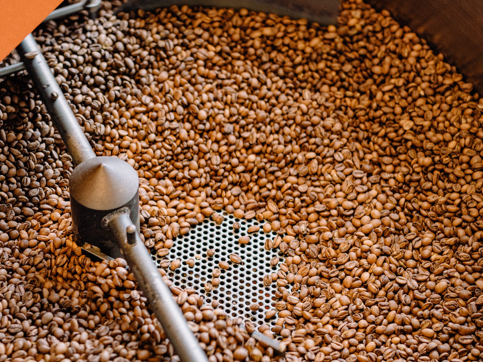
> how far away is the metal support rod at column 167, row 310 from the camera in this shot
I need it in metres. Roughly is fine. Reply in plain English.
Along the camera's viewing axis, the metal support rod at column 167, row 310 is 0.76 m out.
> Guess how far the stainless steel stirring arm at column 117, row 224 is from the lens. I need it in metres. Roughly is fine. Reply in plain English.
Measured from the camera, the stainless steel stirring arm at column 117, row 224 is 0.79 m away.
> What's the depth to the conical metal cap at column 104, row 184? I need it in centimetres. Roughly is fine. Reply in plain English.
The conical metal cap at column 104, row 184 has a depth from the camera of 78 cm.
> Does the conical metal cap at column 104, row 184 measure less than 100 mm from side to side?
yep
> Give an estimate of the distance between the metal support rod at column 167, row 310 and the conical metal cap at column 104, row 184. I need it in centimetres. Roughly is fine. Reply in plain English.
A straight line from the metal support rod at column 167, row 310 to the conical metal cap at column 104, row 184 would be 13 cm long.
